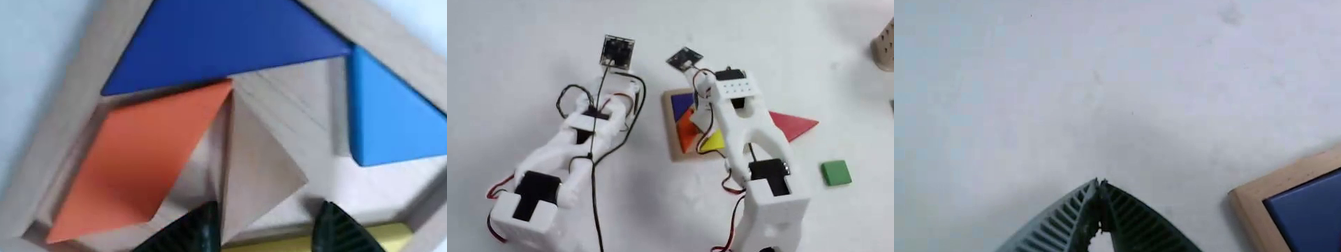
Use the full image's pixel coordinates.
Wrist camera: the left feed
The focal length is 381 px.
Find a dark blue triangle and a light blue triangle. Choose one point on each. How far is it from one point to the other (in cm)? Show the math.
Dark blue triangle: pixel (221, 25), depth ≈ 10.1 cm
Light blue triangle: pixel (394, 118), depth ≈ 10.9 cm
Offset across the image ≈ 5.4 cm
Depth offset = 10.9 - 10.1 = 0.8 cm
Distance = sqrt(offset across the image^2 + depth offset^2) = sqrt(5.4^2 + 0.8^2) = 5.5 cm
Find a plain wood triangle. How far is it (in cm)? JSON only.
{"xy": [254, 173], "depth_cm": 11.8}
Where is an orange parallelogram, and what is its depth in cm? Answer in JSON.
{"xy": [139, 156], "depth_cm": 11.3}
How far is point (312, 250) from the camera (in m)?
0.120
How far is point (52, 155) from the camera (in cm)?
11.4
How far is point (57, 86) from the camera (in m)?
0.114
